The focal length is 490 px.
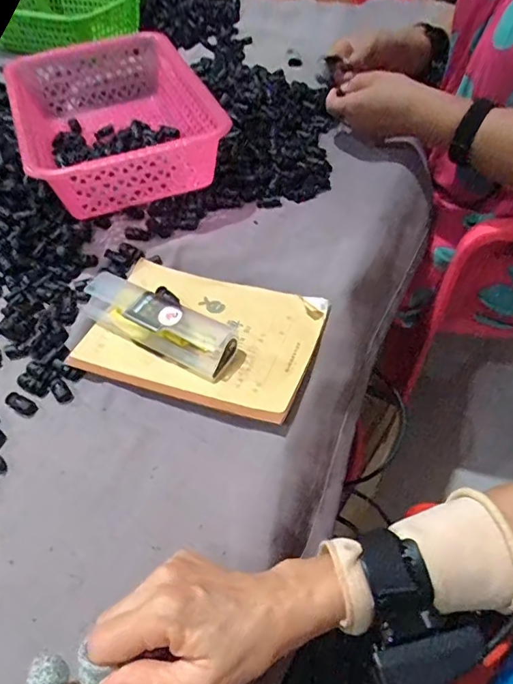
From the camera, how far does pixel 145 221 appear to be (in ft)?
1.831

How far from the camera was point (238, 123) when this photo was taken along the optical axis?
23.88 inches

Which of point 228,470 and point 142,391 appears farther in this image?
point 142,391

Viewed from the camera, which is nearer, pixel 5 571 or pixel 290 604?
pixel 290 604

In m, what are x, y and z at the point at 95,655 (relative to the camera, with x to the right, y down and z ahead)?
(-0.084, 0.164, 0.247)

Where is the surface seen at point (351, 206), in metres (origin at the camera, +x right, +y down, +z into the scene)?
(0.112, -0.157, 0.579)

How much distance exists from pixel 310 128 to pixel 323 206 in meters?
0.171

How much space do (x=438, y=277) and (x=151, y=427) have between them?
0.469m

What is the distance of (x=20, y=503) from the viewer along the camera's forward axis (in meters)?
0.364

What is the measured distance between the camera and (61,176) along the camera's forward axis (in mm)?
489

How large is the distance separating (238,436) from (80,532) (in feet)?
0.447

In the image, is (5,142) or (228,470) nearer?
(228,470)

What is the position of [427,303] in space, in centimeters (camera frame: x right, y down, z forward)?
(25.3, -5.5, 72.5)

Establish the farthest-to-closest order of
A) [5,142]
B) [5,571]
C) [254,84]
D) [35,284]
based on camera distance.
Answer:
[254,84] > [5,142] > [35,284] > [5,571]

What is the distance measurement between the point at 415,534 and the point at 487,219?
19.14 inches

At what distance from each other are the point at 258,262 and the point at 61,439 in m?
0.257

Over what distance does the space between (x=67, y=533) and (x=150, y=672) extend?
0.137m

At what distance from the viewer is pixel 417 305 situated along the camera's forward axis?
722 mm

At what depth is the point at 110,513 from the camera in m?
0.357

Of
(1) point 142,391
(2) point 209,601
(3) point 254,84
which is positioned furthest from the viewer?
(3) point 254,84

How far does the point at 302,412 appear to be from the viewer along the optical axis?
40.5 centimetres

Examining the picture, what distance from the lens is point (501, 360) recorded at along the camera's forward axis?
2.714 feet

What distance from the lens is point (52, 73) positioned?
0.661m
